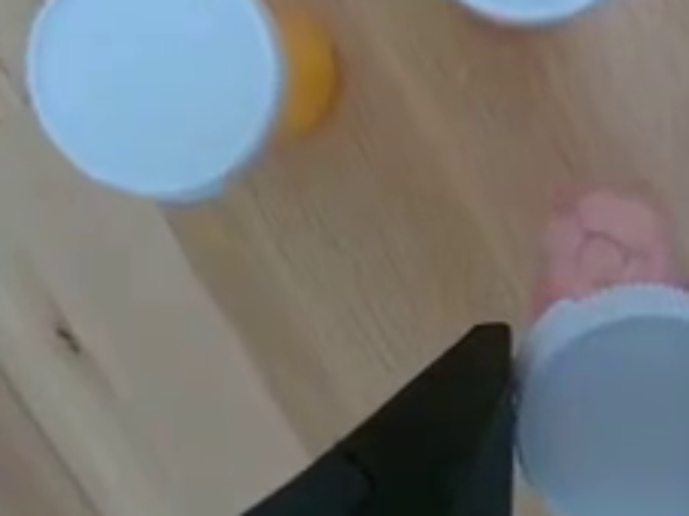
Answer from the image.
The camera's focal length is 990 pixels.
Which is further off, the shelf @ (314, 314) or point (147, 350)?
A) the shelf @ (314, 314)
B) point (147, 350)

B) point (147, 350)

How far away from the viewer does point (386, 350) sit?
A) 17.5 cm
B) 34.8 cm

A) 17.5 cm

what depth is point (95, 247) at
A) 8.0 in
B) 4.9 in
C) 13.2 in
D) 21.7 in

C) 13.2 in

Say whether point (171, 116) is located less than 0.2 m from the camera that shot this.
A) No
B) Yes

B) Yes

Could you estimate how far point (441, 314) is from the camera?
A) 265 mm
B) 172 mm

B) 172 mm

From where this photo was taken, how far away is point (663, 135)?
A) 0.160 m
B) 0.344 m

A) 0.160 m

